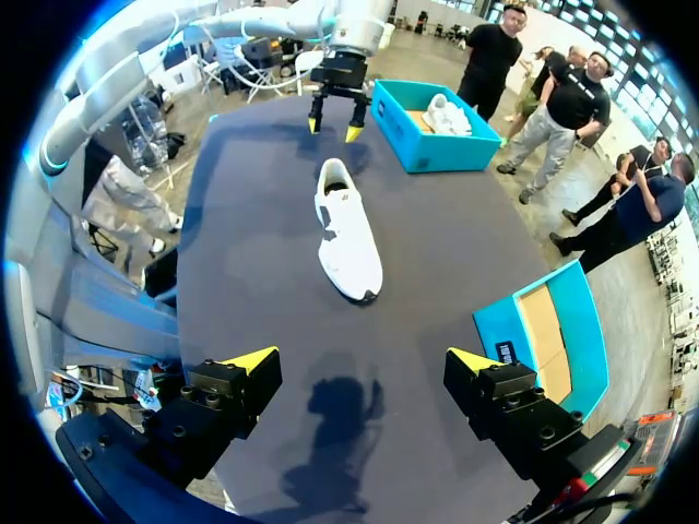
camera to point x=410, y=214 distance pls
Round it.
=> approximately 54 centimetres
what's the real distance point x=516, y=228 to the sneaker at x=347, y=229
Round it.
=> approximately 51 centimetres
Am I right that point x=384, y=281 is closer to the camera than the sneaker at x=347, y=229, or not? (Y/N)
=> N
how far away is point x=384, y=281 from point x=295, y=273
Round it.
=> approximately 18 centimetres
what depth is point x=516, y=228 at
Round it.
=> approximately 57 centimetres
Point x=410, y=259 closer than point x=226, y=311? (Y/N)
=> N
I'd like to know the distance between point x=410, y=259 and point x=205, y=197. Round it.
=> approximately 57 centimetres
